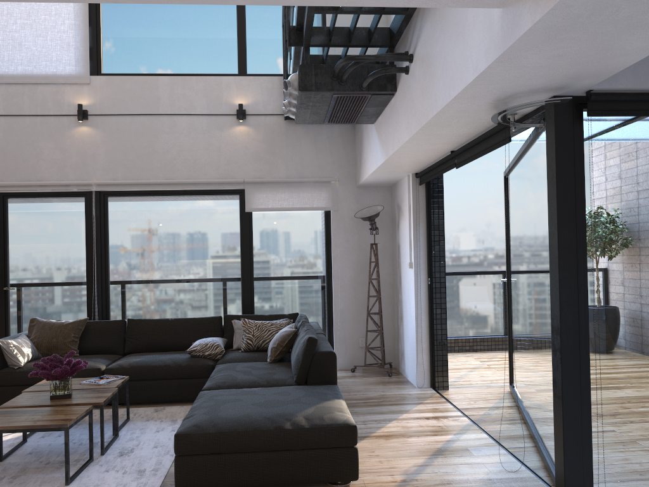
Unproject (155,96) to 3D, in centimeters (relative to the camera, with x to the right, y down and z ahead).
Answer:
(-185, -171, 617)

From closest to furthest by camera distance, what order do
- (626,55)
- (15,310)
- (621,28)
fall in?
(621,28) → (626,55) → (15,310)

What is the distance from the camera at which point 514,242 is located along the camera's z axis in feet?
15.6

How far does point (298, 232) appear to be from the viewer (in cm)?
637

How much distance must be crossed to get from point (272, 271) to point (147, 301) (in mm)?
1416

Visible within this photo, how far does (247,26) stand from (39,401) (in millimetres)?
4498

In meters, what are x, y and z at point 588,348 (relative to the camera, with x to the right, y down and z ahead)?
(1.33, 0.49, 2.84)

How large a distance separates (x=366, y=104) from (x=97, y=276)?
11.7ft

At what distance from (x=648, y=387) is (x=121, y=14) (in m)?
6.12

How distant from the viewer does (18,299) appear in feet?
20.1

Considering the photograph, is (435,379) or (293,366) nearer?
(293,366)

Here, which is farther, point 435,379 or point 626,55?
point 435,379

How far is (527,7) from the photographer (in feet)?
6.48

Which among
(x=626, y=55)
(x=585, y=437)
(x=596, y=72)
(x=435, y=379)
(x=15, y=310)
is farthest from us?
(x=15, y=310)

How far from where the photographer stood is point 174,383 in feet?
16.2

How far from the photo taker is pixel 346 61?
368 centimetres

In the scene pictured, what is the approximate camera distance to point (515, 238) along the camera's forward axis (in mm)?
4703

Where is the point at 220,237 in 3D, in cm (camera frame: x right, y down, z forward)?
(-116, -16, 629)

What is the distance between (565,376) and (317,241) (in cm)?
387

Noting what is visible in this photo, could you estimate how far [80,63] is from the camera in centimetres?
610

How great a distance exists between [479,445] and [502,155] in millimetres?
40794

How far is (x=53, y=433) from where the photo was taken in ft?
13.7
